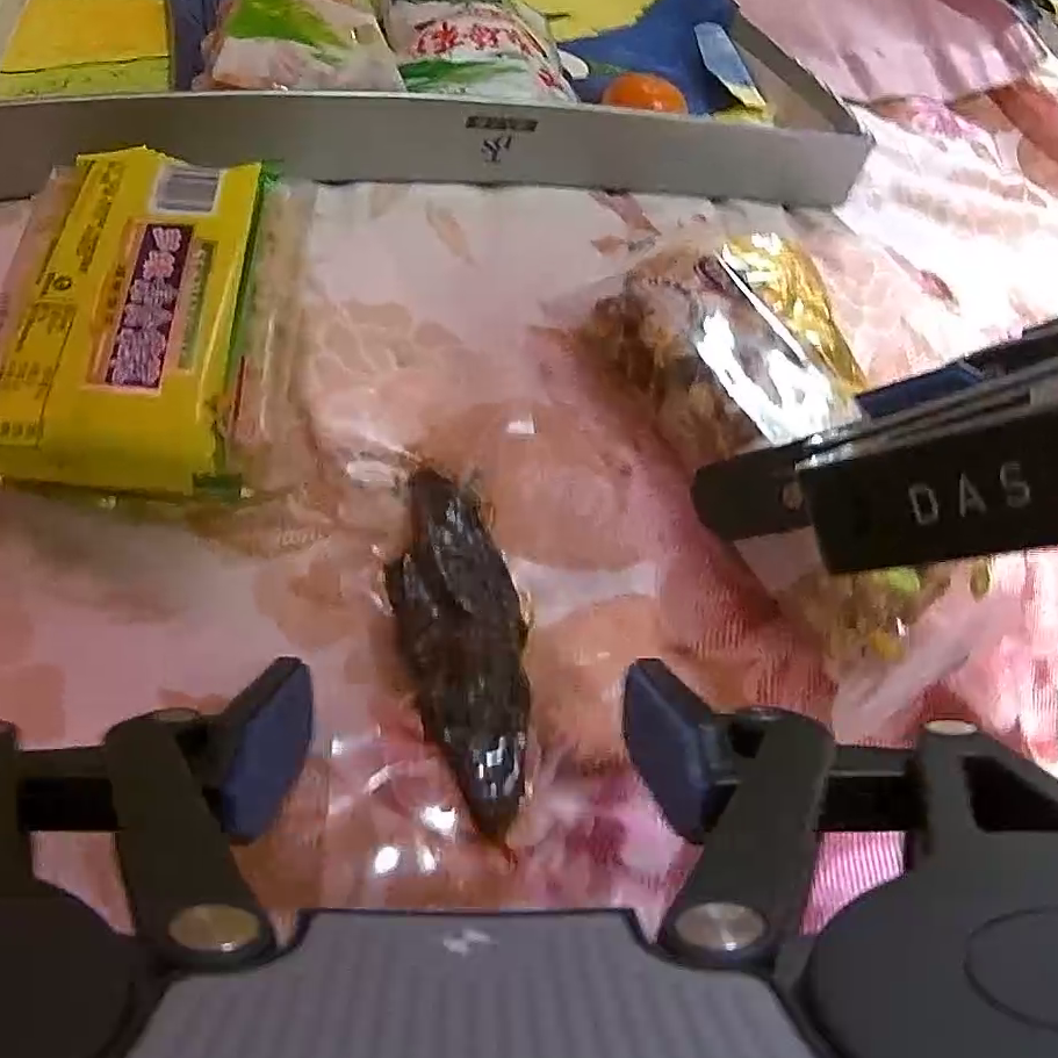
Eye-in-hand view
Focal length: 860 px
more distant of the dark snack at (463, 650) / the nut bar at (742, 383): the nut bar
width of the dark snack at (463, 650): 26 mm
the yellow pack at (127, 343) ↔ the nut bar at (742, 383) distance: 144 mm
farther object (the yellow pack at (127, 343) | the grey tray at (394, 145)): the grey tray
